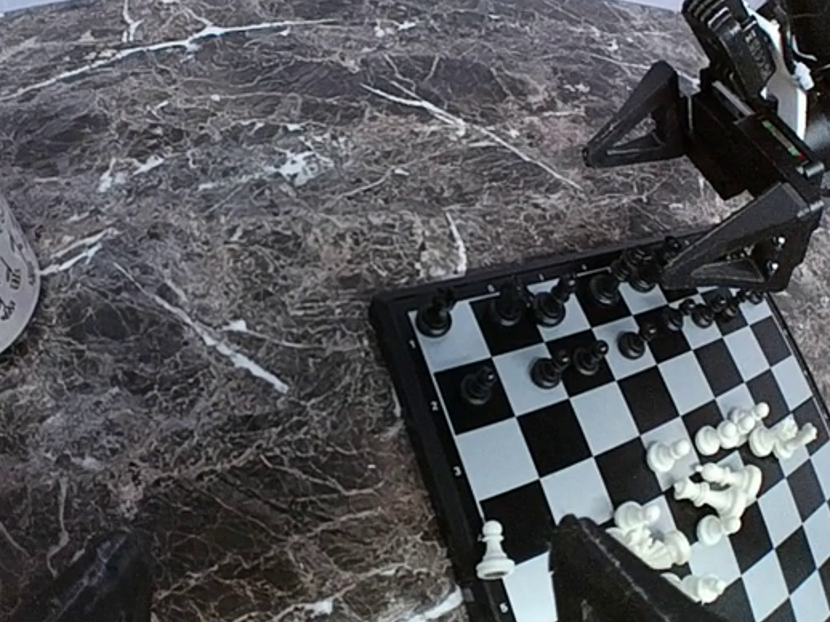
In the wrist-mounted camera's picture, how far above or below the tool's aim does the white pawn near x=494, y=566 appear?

Down by 9.9cm

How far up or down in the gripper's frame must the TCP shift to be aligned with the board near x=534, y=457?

Down by 8.6cm

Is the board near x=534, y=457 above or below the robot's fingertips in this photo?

Above

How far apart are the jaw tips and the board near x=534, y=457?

16.7cm

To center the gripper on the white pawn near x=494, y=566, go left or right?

Right

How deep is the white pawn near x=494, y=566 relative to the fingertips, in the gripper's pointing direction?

6.5cm

